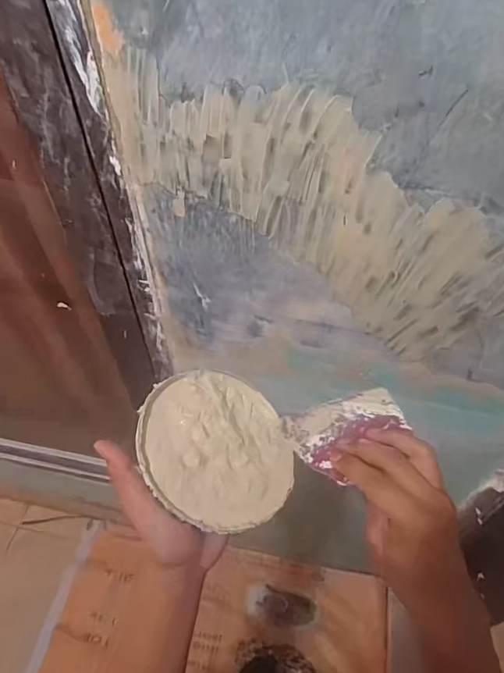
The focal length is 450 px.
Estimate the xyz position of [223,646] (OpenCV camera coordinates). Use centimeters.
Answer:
(-8.2, 89.2, 129.8)

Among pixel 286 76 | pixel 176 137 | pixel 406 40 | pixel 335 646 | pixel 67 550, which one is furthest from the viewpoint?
pixel 67 550

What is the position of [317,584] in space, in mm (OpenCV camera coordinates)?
(198, 754, 1374)

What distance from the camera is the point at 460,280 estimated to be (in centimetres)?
50.2

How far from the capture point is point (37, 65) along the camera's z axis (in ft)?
1.390

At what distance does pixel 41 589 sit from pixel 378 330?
1369 mm

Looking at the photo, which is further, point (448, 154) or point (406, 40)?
point (448, 154)

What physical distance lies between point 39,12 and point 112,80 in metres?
0.076

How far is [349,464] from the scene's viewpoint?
0.370 meters

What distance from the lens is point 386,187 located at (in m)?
0.436

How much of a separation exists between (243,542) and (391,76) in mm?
1395

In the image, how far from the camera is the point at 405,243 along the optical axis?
478 millimetres

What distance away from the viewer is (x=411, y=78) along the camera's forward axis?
1.192 feet

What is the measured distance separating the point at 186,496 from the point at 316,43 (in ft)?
1.241

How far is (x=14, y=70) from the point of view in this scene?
43.5 cm

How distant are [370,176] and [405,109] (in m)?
0.065

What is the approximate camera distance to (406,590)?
33.5 cm

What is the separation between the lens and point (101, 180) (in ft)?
1.656

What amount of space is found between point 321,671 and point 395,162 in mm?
1374

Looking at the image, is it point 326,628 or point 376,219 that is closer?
point 376,219

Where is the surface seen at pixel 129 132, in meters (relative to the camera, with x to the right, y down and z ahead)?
(-0.122, -0.203, 0.449)

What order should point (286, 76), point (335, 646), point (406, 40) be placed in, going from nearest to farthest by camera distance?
point (406, 40) → point (286, 76) → point (335, 646)
